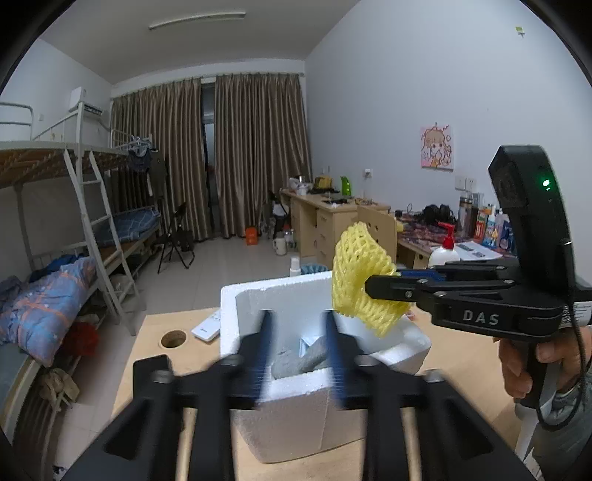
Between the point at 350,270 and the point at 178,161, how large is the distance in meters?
3.65

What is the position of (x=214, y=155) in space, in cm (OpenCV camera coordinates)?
(-130.5, -159.3, 313.2)

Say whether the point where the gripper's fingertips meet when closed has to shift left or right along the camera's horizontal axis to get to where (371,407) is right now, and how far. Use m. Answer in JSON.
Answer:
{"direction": "right", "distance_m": 0.023}

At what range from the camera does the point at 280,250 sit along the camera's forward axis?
2.81 m

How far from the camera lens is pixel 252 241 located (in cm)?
324.6

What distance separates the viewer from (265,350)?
3.62 inches

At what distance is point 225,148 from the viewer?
121.12 inches

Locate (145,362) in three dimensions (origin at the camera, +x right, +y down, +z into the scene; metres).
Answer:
(-0.274, 0.189, 0.311)

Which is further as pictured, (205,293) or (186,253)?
(186,253)

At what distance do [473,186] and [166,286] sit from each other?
2733mm

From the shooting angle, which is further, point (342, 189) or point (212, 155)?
point (212, 155)

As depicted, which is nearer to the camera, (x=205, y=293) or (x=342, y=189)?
(x=205, y=293)

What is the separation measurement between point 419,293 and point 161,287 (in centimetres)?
247.0

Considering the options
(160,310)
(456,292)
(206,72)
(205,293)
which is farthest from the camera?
(206,72)

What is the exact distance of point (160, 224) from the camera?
3083 mm

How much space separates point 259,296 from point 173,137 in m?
3.63

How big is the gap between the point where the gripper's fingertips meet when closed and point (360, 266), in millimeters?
65

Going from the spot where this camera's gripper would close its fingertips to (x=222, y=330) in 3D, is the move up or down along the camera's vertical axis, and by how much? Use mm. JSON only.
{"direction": "down", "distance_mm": 33}

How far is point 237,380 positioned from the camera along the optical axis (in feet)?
0.24

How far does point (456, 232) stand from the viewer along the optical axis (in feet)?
3.32

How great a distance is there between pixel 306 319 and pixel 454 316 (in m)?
0.23

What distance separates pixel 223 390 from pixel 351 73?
9.112 ft

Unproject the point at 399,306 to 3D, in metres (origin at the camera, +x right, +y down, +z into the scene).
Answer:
(0.078, 0.038, 0.160)

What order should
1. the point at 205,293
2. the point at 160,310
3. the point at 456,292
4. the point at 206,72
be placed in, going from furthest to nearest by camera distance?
the point at 206,72 > the point at 205,293 > the point at 160,310 > the point at 456,292

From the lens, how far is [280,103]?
3040mm

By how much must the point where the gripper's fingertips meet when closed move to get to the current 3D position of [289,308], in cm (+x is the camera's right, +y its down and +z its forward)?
(-1.1, 3.1, 16.3)

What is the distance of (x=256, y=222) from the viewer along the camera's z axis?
11.757 feet
